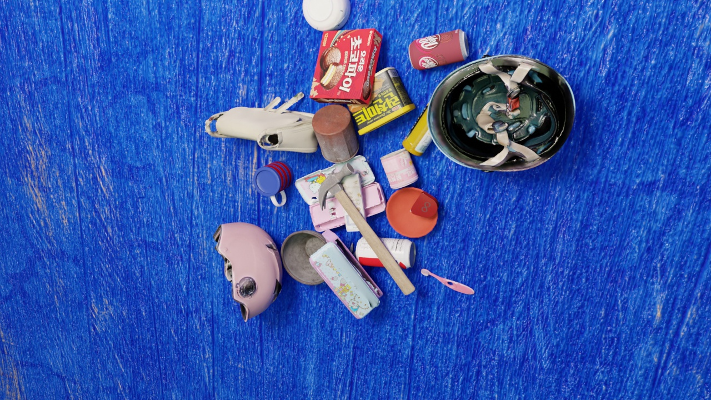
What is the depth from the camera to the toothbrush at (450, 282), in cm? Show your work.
Edge pixels: (420, 271), (474, 293)
Physical size across the line of sight: about 13.9 cm
Size in pixels = sqrt((474 - 420)^2 + (293 - 271)^2) = 58 px
Focal length: about 510 px
Distance = focal length * physical size / size in pixels = 510 * 13.9 / 58 = 122.2 cm
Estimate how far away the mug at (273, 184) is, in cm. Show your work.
Edge pixels: (276, 161), (276, 206)
Physical size across the line of sight: about 11.3 cm
Size in pixels = 206 - 161 = 45 px
Distance = focal length * physical size / size in pixels = 510 * 11.3 / 45 = 128.1 cm
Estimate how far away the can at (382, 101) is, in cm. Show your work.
Edge pixels: (351, 113), (404, 85)
Physical size across the line of sight: about 13.2 cm
Size in pixels = sqrt((404 - 351)^2 + (113 - 85)^2) = 60 px
Distance = focal length * physical size / size in pixels = 510 * 13.2 / 60 = 112.2 cm
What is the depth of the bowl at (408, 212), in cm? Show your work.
Edge pixels: (386, 212), (437, 212)
Physical size across the line of sight: about 12.0 cm
Size in pixels = 437 - 386 = 51 px
Distance = focal length * physical size / size in pixels = 510 * 12.0 / 51 = 120.0 cm
